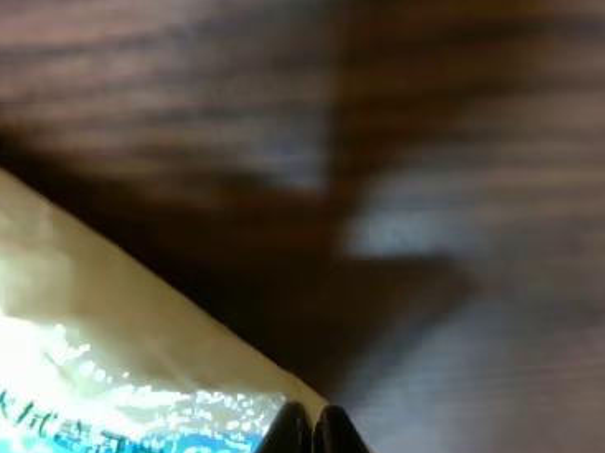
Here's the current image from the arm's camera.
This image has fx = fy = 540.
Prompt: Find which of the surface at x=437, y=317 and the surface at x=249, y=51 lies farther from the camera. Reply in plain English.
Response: The more distant is the surface at x=437, y=317.

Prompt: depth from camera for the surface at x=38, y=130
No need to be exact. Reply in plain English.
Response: I'd say 0.10 m.

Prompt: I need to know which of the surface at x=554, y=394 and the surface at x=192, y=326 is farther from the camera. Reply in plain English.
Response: The surface at x=554, y=394 is further.

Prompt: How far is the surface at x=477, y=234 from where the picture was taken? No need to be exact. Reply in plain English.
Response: Looks like 0.11 m.

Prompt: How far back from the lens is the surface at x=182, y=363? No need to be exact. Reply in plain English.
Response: I'd estimate 0.10 m.

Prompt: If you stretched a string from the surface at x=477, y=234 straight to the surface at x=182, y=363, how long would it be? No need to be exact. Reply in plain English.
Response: Around 0.06 m, point to point.

